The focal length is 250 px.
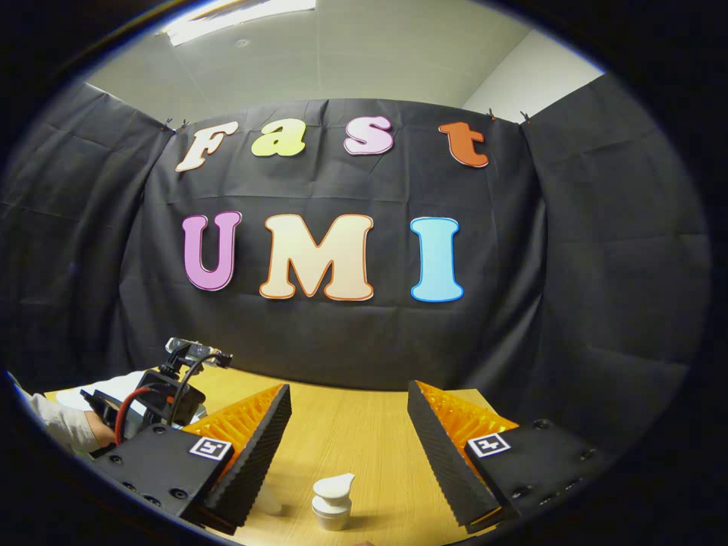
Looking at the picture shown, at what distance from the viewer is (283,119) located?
0.849m

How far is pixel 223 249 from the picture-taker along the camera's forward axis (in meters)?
0.749

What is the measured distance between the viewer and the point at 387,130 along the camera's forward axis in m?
0.823

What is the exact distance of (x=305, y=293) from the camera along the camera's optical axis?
2.484 feet

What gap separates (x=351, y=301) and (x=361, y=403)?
0.374 meters

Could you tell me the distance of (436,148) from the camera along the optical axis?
0.789 meters

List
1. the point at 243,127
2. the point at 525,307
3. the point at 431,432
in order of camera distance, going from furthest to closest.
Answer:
the point at 243,127, the point at 525,307, the point at 431,432

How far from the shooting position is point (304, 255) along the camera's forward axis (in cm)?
76.8

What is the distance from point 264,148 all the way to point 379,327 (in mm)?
918

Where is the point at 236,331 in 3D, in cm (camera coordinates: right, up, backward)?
(-45.5, -23.7, -75.6)

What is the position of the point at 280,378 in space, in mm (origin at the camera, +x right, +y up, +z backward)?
(-298, -429, -759)

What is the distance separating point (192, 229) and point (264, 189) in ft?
1.136

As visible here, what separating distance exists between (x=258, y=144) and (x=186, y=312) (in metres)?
0.845

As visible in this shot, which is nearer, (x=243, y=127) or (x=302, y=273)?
(x=302, y=273)

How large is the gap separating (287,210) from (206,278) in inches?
16.29

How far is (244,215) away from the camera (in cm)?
77.3

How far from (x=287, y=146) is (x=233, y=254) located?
0.535 meters

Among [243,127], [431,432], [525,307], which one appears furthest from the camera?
[243,127]

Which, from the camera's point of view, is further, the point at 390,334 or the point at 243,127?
the point at 243,127

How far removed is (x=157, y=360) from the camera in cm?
73.4

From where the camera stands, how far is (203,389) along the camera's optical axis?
572 millimetres

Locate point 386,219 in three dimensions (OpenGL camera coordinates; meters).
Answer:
(0.075, 0.201, -0.783)

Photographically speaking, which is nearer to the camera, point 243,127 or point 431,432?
point 431,432
